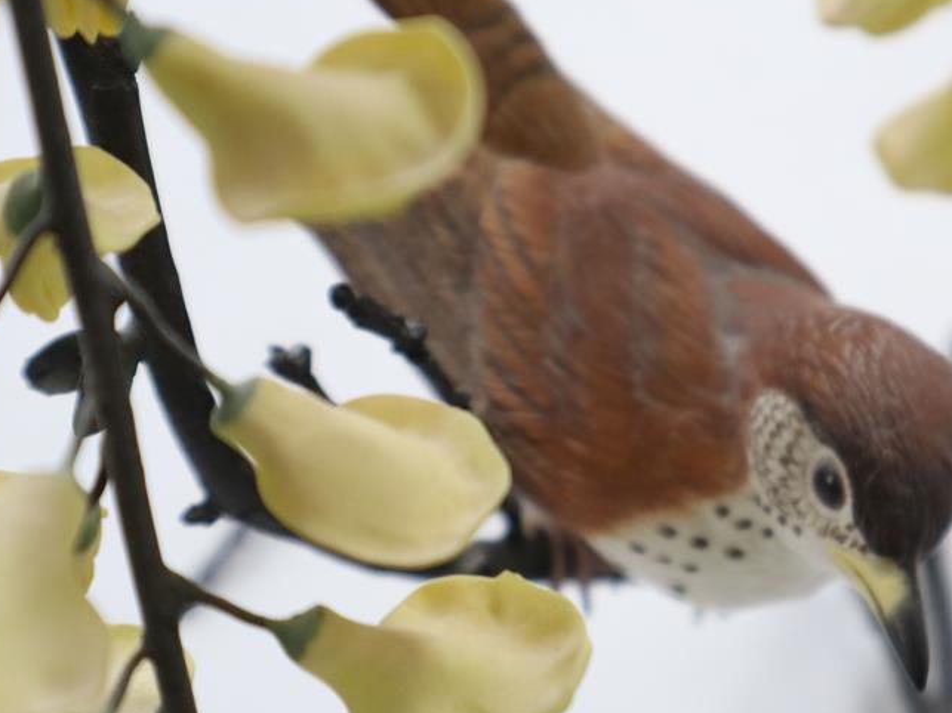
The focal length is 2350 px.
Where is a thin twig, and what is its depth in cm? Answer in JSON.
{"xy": [397, 339], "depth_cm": 34.7}
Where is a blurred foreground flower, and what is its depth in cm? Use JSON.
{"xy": [326, 117], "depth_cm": 22.7}
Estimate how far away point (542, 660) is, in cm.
26.7
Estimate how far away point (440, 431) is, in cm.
26.9
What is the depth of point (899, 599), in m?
0.391
